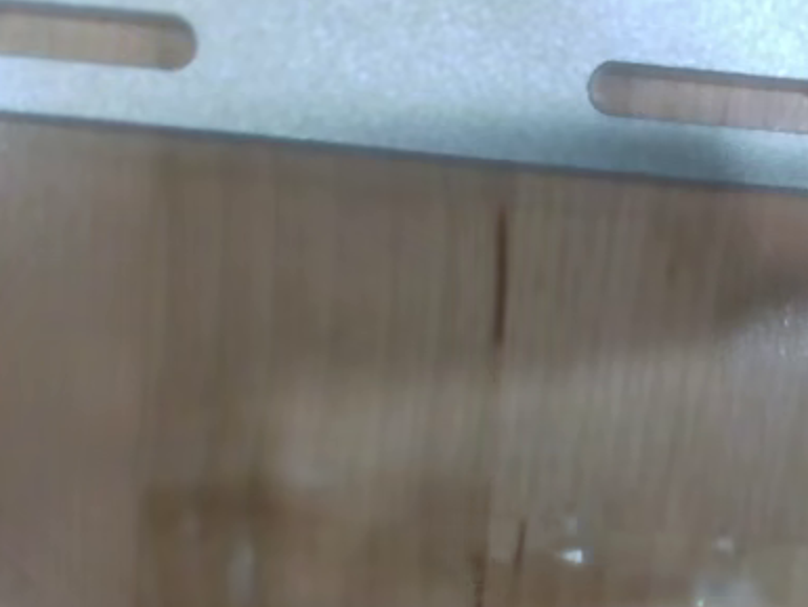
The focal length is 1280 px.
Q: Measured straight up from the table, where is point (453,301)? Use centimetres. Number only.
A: 0.0
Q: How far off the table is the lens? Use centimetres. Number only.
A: 15.9
